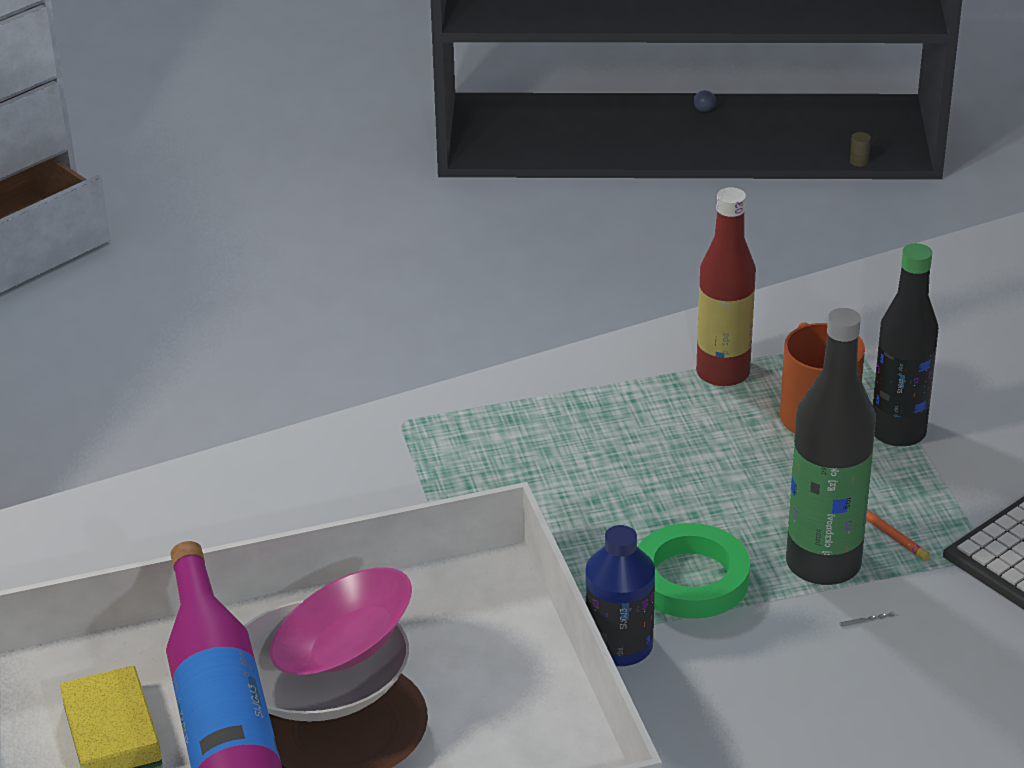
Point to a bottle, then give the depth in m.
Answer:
(906,354), 2.440 m

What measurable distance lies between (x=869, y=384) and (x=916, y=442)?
111 millimetres

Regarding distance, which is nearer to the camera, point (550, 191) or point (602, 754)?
point (602, 754)

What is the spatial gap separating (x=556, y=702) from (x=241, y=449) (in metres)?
0.510

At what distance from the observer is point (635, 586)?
7.223ft

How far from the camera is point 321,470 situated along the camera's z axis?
249.9 cm

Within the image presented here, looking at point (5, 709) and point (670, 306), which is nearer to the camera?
point (5, 709)

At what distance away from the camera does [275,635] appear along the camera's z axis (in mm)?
2227

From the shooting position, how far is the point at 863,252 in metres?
3.955

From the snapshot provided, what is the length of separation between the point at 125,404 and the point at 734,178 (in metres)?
1.170

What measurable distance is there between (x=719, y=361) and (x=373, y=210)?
159.3cm

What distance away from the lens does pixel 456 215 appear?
4.064 meters

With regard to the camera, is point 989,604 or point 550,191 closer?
point 989,604

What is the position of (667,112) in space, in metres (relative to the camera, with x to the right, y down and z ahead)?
(0.283, -0.494, 4.290)

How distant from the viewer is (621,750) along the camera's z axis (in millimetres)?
2164

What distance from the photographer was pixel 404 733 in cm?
217.3

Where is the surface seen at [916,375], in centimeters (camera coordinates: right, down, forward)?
(42.1, -0.9, 245.7)

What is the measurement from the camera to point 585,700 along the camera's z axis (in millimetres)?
2218
